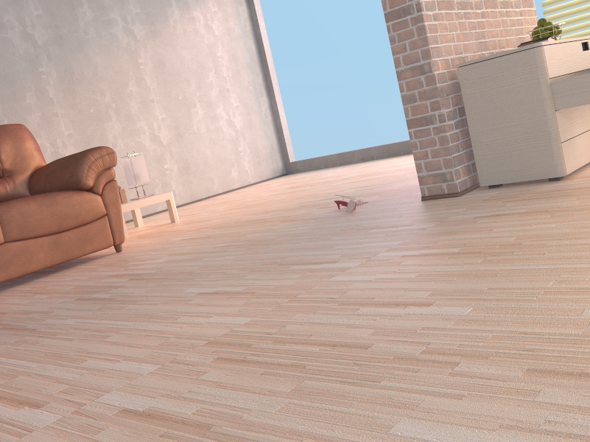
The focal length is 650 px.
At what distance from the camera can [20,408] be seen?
4.88 ft

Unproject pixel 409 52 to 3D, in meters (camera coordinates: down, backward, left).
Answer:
(-0.80, -3.12, -0.54)

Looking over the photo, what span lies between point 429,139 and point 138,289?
155 centimetres

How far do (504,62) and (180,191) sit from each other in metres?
4.13

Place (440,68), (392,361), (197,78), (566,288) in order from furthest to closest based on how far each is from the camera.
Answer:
(197,78) → (440,68) → (566,288) → (392,361)

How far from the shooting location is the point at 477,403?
1.04 meters

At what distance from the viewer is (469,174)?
10.6ft

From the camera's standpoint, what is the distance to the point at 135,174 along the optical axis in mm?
4984

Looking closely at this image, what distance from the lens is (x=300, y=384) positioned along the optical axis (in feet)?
4.17

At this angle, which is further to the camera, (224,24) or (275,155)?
(275,155)

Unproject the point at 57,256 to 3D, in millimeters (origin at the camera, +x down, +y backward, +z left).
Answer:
(201, -3623, 1331)

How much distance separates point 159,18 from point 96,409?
5712 millimetres

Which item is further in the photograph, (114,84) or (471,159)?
(114,84)

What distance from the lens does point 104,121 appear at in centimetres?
590

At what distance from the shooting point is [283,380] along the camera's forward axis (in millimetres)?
1309

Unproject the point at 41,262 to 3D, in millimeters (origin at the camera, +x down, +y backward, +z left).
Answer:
(229, -3549, 1394)

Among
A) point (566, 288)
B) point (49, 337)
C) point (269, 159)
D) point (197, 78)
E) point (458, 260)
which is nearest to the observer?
point (566, 288)

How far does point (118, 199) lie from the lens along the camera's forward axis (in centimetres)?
394

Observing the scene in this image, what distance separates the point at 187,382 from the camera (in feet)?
4.65

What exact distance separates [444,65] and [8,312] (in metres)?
2.28

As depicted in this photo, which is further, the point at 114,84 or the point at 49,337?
the point at 114,84

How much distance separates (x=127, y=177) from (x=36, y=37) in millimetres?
1579

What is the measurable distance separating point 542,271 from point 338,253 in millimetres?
900
